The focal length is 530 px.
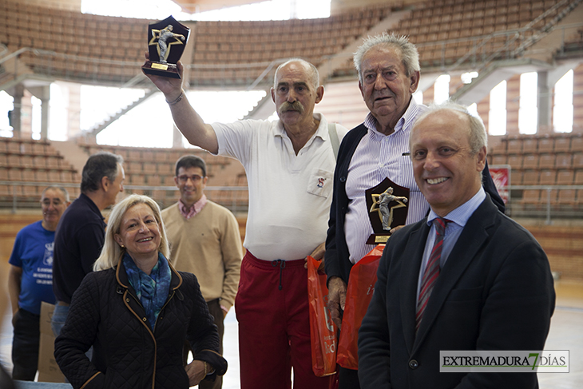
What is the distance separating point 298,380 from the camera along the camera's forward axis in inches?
88.8

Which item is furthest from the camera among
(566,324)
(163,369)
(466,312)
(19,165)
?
(19,165)

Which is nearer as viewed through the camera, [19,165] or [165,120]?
[19,165]

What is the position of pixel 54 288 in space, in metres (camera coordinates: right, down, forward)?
(-1.21, 0.48, 2.71)

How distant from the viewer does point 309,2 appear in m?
17.8

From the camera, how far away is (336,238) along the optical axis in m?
2.03

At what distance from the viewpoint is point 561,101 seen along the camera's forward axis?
14.6 m

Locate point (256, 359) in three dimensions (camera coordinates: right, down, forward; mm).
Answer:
(-149, 706, 2279)

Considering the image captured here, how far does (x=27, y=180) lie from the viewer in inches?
430

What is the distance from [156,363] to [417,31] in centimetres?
1395

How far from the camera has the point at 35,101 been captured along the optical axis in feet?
48.2

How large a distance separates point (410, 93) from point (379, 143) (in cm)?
23

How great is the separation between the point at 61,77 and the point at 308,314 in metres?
13.6

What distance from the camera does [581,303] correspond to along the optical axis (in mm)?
6750

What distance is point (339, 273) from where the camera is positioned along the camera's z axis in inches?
79.3

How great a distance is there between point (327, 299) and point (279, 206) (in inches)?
17.2

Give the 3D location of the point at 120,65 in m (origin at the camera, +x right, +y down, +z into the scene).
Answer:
(-4.79, -3.61, 14.91)

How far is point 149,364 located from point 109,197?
1145mm

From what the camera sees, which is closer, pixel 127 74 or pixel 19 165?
pixel 19 165

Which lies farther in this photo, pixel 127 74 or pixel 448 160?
pixel 127 74

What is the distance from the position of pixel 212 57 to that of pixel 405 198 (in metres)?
14.7

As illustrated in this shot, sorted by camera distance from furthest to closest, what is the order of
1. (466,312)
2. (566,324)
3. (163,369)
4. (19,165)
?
(19,165) → (566,324) → (163,369) → (466,312)

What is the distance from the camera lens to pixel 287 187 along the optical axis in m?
2.27
